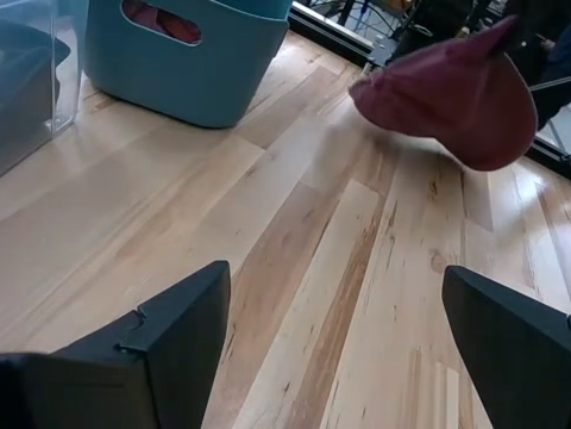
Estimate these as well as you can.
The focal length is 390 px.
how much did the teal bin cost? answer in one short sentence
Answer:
i can't tell what it cost from the photo.
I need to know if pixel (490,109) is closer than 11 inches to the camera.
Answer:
no
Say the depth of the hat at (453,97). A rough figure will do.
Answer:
16 inches
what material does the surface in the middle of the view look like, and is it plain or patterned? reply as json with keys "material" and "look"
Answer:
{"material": "wood", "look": "patterned"}
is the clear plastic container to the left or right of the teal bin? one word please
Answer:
left
